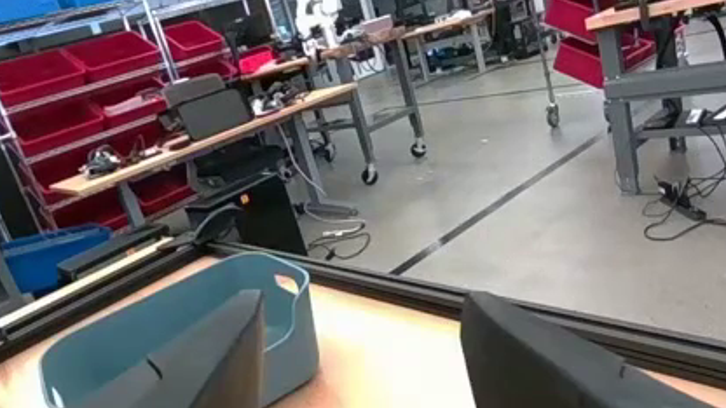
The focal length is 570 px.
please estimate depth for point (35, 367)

59.0 centimetres.

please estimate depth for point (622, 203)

269.4 centimetres.

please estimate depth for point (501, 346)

9.0 centimetres.

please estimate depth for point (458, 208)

308.3 centimetres.

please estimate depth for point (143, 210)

300.1 centimetres.

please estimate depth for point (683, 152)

307.8 centimetres.

